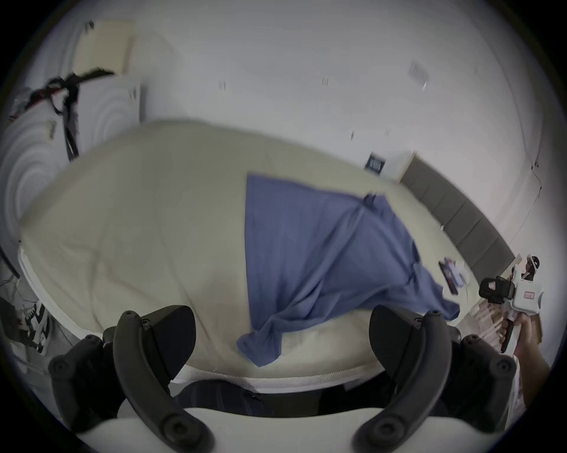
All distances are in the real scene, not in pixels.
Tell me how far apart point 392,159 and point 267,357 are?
1581mm

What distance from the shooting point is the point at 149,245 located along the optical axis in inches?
8.98

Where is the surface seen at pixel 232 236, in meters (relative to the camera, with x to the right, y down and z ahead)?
(-0.096, 0.018, 0.303)

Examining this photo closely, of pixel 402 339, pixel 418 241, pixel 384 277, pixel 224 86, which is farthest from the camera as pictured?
pixel 224 86

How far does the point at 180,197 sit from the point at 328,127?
1100mm

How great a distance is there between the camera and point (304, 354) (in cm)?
19.3

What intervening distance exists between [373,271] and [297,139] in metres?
1.05

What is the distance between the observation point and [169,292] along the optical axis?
193 millimetres

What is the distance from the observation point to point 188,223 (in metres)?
0.29

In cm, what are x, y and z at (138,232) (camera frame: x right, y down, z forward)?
(-26.8, 1.0, 23.3)

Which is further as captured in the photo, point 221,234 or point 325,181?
point 325,181

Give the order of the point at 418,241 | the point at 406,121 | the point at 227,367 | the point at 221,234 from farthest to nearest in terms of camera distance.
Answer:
the point at 406,121 → the point at 418,241 → the point at 221,234 → the point at 227,367

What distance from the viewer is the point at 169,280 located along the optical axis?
205 millimetres

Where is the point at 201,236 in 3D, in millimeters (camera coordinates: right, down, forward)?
(-149, 17, 281)

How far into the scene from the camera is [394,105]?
867 mm

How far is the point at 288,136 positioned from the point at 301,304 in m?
1.12

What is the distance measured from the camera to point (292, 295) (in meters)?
0.26

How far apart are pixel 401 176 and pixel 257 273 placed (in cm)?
156.0

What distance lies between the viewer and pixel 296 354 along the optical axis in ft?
0.63

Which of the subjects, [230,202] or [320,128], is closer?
[230,202]

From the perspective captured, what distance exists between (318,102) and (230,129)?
613mm

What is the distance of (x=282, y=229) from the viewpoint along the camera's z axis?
359 mm

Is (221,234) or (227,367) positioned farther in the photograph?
(221,234)
